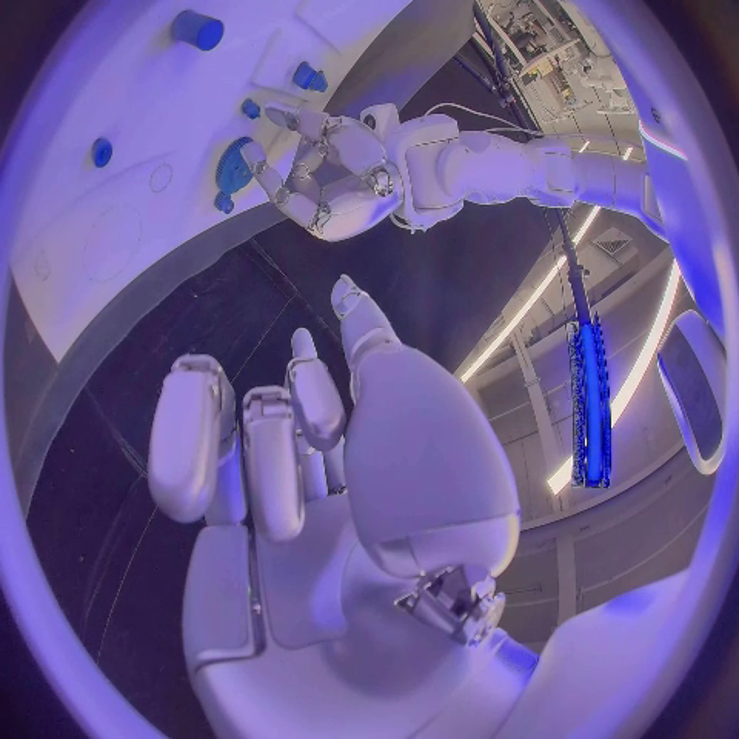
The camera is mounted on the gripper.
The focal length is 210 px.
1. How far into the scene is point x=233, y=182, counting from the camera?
176 mm
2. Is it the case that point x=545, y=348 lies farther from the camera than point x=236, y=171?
yes
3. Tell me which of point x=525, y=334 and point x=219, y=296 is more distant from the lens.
point x=525, y=334
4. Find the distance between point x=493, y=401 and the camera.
2497 mm
